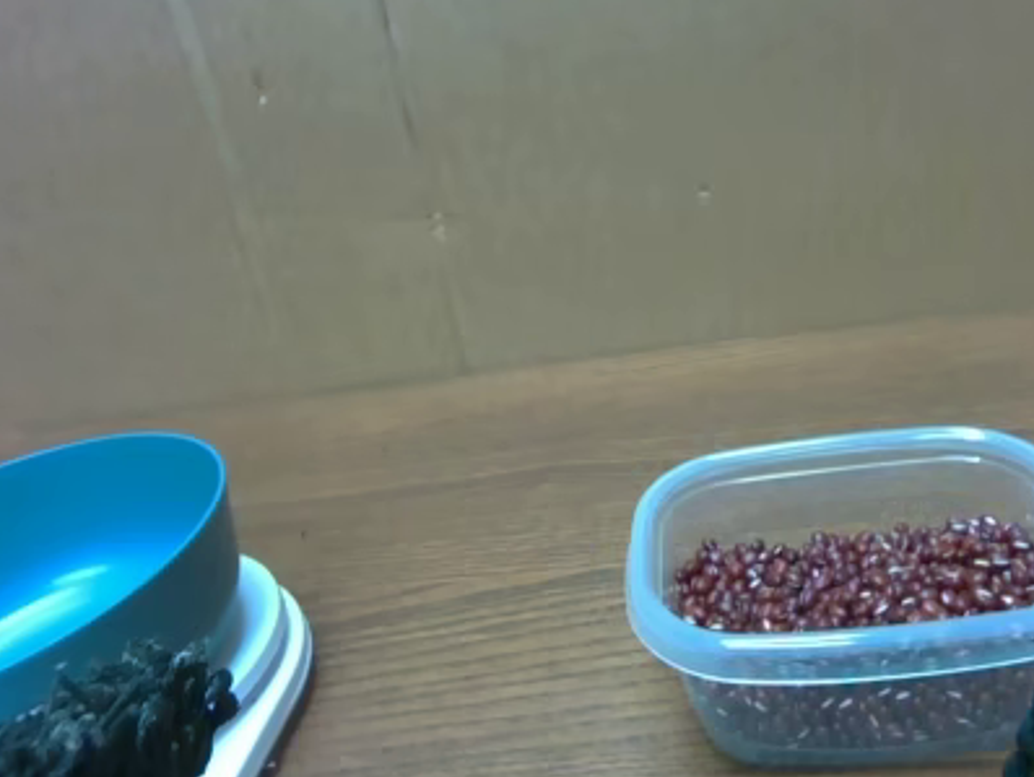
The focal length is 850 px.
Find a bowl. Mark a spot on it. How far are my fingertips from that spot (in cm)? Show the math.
Where the fingertips would meet: pixel (622, 692), depth ≈ 9.5 cm
Bowl: pixel (895, 695), depth ≈ 25.9 cm
Ahead = object depth − fingertip depth = 25.9 − 9.5 = 16.4 cm
Right of the fingertips ≈ 8.4 cm
Down from the fingertips ≈ 6.2 cm
Straight-line distance = √(ahead² + right² + down²) = √(16.4² + 8.4² + 6.2²) = 19.4 cm
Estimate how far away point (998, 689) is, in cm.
25.6
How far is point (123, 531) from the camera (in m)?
0.386
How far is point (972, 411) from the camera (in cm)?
48.8
